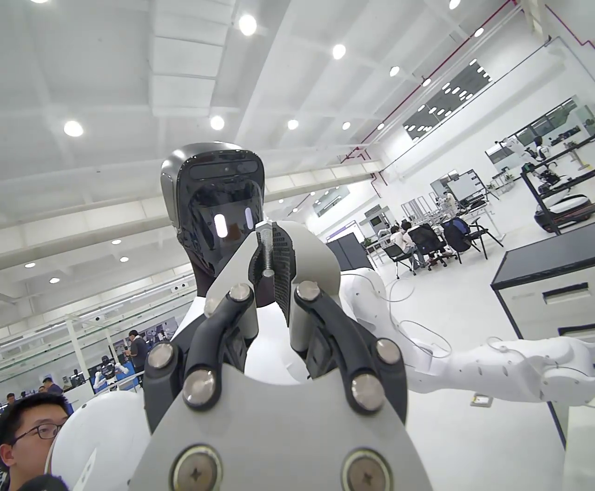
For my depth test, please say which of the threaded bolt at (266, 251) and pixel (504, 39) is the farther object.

Pixel (504, 39).

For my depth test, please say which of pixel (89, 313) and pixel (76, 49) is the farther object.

Pixel (89, 313).

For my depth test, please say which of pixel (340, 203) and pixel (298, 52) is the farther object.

Pixel (340, 203).

